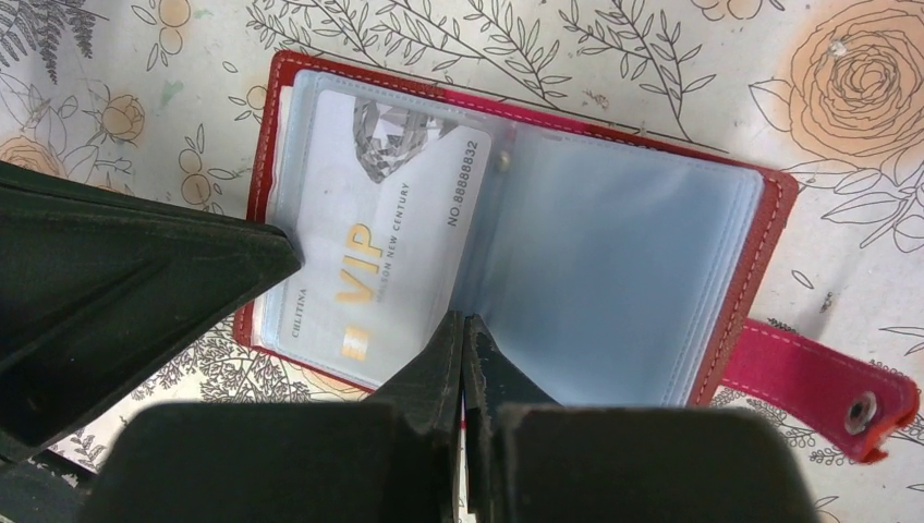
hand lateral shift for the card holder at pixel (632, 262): 4.6 centimetres right
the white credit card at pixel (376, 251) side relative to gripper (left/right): Left
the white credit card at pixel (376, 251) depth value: 14.8 centimetres
